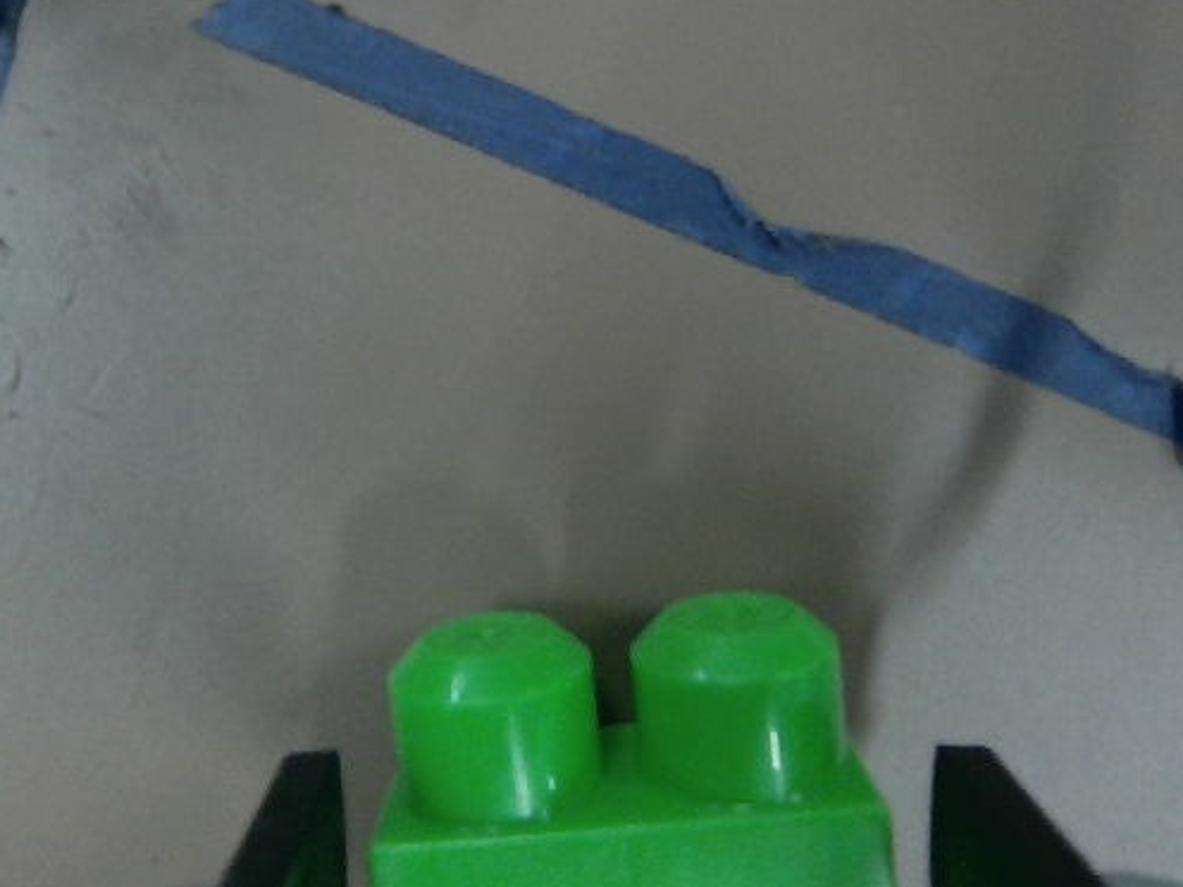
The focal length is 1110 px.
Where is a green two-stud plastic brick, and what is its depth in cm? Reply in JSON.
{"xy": [714, 830], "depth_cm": 12.9}
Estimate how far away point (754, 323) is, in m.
0.153
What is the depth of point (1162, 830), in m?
0.159
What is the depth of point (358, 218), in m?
0.154
